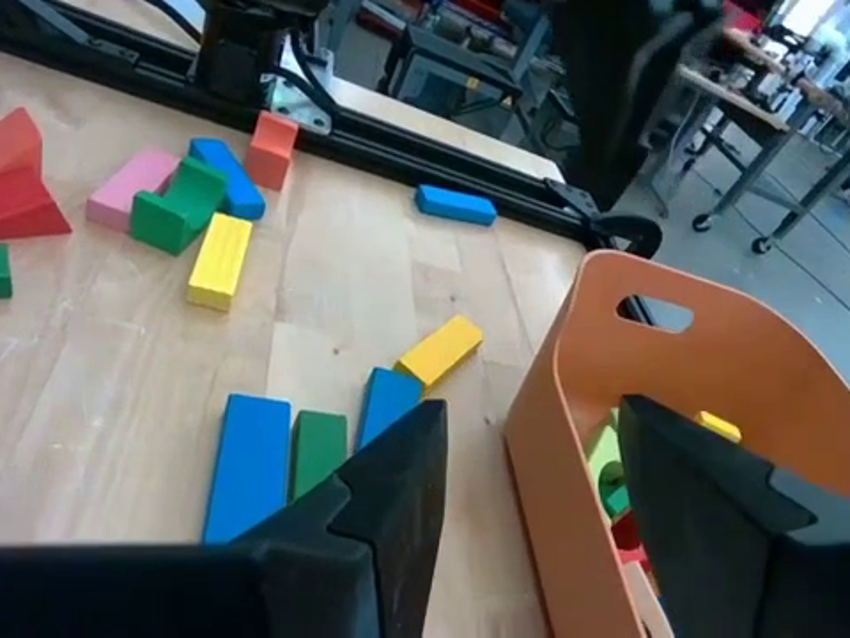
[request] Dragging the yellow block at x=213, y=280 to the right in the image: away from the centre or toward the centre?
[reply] toward the centre
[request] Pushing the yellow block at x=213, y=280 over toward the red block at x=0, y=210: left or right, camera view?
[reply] left
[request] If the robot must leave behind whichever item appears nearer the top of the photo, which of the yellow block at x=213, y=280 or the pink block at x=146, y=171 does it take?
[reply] the yellow block
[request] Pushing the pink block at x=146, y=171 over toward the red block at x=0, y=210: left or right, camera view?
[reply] left
